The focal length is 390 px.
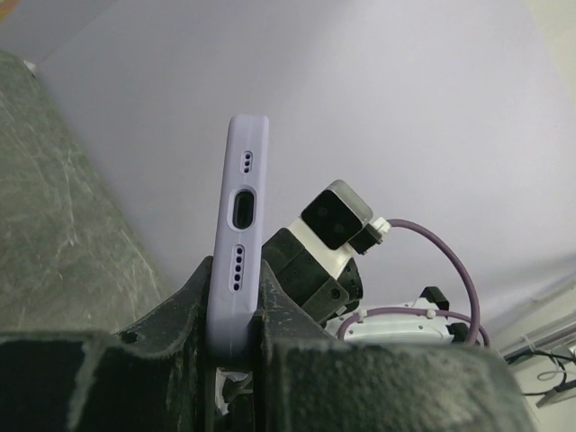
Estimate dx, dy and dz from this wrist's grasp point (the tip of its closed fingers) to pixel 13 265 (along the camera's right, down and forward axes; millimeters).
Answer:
(-312, 41, 289)

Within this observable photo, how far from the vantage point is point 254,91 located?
2.538 feet

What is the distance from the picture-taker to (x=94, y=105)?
786mm

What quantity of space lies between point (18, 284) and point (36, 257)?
0.056 metres

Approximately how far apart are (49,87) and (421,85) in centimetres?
76.4

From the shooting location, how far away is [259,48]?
2.500 ft

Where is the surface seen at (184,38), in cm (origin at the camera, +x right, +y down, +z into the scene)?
(-20.7, -35.6, 76.2)

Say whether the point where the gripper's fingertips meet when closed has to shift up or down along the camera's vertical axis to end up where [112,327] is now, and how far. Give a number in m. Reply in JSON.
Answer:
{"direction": "down", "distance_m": 0.144}

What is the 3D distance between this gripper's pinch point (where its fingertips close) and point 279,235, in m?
0.144

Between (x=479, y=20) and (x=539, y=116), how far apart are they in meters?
0.218

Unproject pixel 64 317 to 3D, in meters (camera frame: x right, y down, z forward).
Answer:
(-0.285, 0.129, 0.468)

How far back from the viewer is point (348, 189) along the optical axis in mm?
309

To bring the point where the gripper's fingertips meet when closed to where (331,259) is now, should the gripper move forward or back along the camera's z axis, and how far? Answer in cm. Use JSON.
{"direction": "forward", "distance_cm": 16.3}

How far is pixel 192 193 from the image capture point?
0.804 meters

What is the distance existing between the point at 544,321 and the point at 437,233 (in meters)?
0.303

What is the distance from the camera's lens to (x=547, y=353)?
0.765 m

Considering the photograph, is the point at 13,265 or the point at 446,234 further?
the point at 446,234

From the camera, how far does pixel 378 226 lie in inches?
11.96

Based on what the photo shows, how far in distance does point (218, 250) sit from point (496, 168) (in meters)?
0.830

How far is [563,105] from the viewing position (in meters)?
0.786

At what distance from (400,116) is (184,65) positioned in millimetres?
443

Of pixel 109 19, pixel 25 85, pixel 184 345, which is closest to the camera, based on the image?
pixel 184 345

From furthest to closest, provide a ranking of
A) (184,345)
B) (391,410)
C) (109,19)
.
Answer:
(109,19), (184,345), (391,410)

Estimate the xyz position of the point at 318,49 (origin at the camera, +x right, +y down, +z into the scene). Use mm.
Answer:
(57, -322, 761)

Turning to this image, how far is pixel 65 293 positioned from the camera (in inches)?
19.43

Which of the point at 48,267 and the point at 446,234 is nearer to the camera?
the point at 48,267
